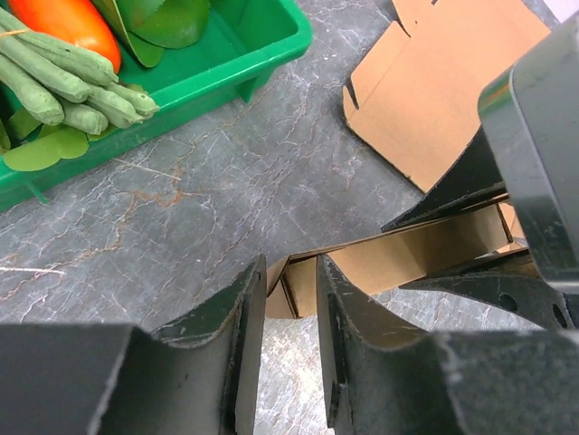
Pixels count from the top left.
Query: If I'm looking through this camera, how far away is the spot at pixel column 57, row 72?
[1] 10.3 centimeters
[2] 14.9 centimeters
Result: 2
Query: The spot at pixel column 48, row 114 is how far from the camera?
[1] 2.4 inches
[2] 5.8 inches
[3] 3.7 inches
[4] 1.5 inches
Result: 2
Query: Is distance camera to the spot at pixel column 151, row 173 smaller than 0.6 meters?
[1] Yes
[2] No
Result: 1
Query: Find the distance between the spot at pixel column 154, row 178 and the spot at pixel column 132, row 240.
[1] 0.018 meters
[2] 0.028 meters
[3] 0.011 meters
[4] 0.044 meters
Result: 4
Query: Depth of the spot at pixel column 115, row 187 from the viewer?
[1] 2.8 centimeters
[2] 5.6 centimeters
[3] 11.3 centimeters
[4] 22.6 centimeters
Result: 4
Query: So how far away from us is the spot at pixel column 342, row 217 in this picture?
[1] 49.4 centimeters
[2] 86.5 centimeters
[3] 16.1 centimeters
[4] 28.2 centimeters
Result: 4
